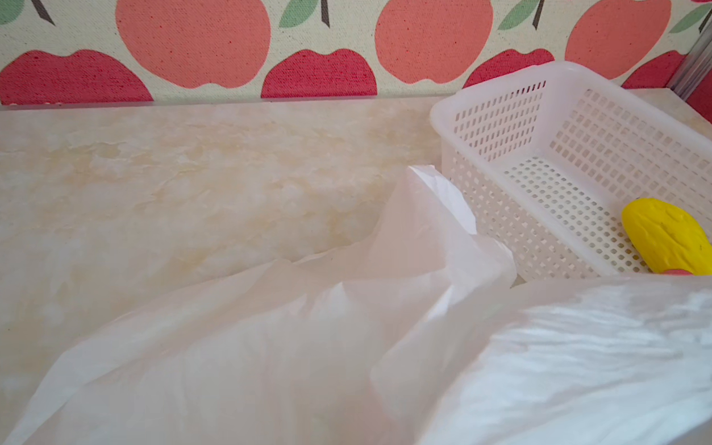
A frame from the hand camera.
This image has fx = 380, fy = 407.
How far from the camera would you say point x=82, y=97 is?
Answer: Approximately 54.9 cm.
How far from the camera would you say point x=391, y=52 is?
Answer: Approximately 61.0 cm.
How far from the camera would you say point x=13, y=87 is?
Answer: Approximately 52.3 cm.
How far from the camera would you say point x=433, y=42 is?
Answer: Approximately 61.7 cm.
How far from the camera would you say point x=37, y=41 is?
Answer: Approximately 49.5 cm.
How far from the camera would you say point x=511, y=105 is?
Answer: Approximately 48.7 cm.
